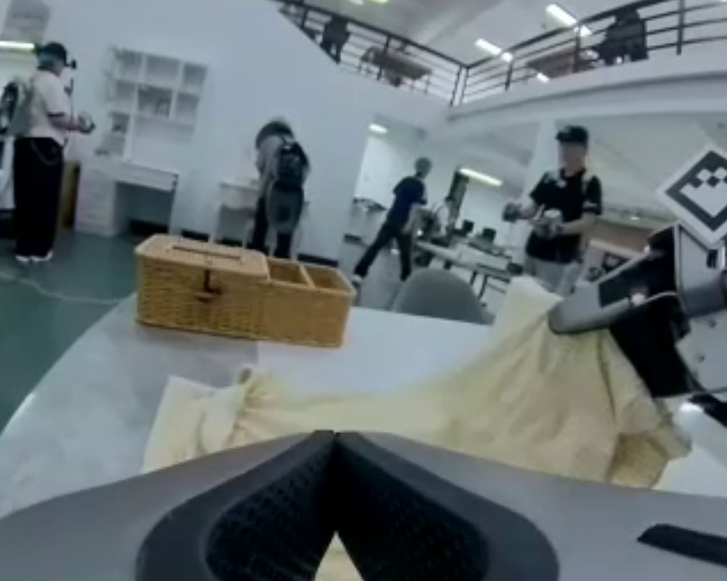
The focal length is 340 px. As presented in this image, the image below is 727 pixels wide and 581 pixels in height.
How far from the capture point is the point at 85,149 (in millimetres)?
2746

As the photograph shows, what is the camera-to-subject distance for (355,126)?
380.6cm

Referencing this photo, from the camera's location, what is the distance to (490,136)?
4.89 metres

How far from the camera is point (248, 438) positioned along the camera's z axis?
255mm

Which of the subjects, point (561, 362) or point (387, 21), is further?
point (387, 21)

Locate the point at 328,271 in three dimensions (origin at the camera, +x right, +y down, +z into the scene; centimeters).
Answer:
(-6.1, -3.4, 59.8)

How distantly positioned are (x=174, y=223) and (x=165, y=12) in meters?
2.31

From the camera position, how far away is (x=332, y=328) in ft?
1.68

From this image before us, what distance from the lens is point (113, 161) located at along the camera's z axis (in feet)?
8.69

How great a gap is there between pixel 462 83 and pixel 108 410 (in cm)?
684.3

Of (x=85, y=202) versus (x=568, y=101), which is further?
(x=568, y=101)

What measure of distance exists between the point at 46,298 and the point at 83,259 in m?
0.76

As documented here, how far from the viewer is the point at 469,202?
691.3cm

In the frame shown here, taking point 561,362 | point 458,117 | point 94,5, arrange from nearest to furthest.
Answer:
point 561,362, point 94,5, point 458,117

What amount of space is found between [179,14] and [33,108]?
2.10m

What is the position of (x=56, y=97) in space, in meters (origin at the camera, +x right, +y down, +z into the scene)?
(-2.042, -1.275, 1.582)

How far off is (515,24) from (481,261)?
21.967ft

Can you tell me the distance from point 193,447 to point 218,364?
160mm

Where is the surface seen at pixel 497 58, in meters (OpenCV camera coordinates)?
(2.197, -3.619, 4.668)

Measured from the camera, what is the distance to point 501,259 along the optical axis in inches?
77.81

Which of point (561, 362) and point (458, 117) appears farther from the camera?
point (458, 117)

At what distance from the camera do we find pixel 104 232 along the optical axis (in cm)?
281.9

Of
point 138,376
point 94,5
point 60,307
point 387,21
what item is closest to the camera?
point 138,376
